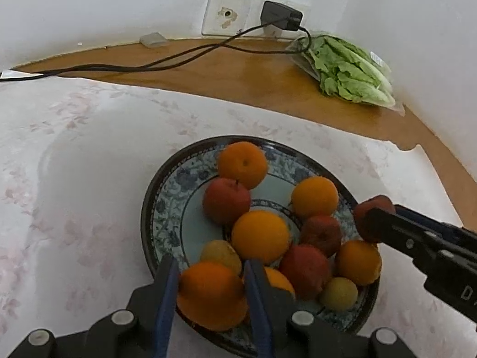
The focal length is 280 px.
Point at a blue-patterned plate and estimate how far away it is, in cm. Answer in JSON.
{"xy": [175, 227], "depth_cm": 17.5}
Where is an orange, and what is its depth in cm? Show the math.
Position in the image: (242, 161)
Edges: (220, 152), (266, 173)
Span in the image = √((266 - 220)² + (173 - 152)²) = 51 px
Physical span ≈ 3.5 cm
Distance from the camera = focal length × physical span / span in the image = 280 × 3.5 / 51 = 19.2 cm
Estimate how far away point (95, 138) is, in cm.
21.9
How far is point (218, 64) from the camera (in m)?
0.37
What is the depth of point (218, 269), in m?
0.12
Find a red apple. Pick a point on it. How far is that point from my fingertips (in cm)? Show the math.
Where the fingertips would meet: pixel (207, 264), depth ≈ 13.1 cm
Red apple: pixel (226, 198), depth ≈ 17.0 cm
Forward = object depth - fingertip depth = 17.0 - 13.1 = 3.9 cm
Right of the fingertips ≈ 1.1 cm
Down from the fingertips ≈ -3.0 cm
Straight-line distance = √(forward² + right² + down²) = √(3.9² + 1.1² + (-3.0)²) = 5.0 cm
